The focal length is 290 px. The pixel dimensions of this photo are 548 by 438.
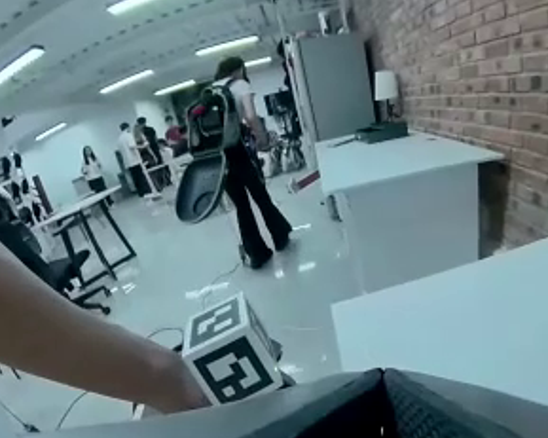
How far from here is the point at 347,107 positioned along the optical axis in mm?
2143

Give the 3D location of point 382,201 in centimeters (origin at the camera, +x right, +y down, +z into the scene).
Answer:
(32.7, -5.6, 84.6)

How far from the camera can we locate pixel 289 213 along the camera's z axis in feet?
9.723

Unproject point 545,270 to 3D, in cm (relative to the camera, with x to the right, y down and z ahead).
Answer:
(31.5, 6.1, 23.5)

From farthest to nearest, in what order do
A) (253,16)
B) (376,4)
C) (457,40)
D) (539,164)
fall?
(253,16) → (376,4) → (457,40) → (539,164)

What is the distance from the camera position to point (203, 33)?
4.116 m

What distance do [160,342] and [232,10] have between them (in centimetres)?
405.4

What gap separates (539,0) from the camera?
1.396ft

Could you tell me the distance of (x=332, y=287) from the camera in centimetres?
165.0

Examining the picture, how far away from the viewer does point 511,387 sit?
0.153 metres

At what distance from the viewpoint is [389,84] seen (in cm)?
159.1

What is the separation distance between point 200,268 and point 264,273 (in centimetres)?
68.8

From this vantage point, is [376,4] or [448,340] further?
[376,4]

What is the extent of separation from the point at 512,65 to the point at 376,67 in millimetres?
1570

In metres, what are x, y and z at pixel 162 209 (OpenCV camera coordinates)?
(-1.798, -0.157, 4.849)

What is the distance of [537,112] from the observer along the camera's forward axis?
0.551 metres

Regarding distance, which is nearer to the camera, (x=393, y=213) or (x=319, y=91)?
(x=393, y=213)

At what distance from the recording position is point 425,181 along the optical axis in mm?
805

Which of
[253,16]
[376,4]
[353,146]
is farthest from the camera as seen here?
[253,16]

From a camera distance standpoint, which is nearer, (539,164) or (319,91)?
(539,164)

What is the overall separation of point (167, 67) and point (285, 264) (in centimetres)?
390.3

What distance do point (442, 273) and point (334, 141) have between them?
1557 millimetres

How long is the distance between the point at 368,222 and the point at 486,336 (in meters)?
0.683
